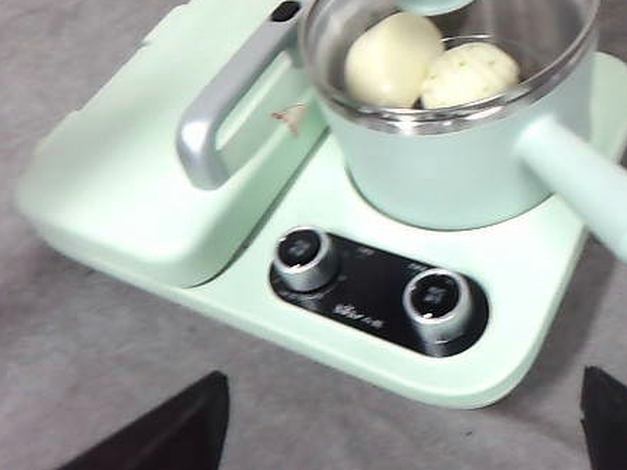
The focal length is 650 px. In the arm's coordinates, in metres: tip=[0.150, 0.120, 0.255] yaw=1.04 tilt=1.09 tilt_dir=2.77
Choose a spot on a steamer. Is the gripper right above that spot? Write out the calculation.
Steamer: pixel (449, 164)
Spot straight below the gripper: below the picture
Error right in the picture ≈ -0.009 m
Error up in the picture ≈ 0.177 m
Picture right, in the arm's axes = (cos(yaw), sin(yaw)) = (cos(1.04), sin(1.04)) = (0.506, 0.862)
Picture up, in the arm's axes = (-sin(yaw), cos(yaw)) = (-0.862, 0.506)
Move = error right * picture right + error up * picture up = -0.009 * (0.506, 0.862) + 0.177 * (-0.862, 0.506) = (-0.157, 0.082) m
Goal = tip + move = (0.150, 0.120) + (-0.157, 0.082) = (-0.007, 0.202) m
Length of the move = sqrt((-0.157)^2 + 0.082^2) = 0.177 m
Lined up (within 0.02 m)? 0.177 >= 0.02, so no
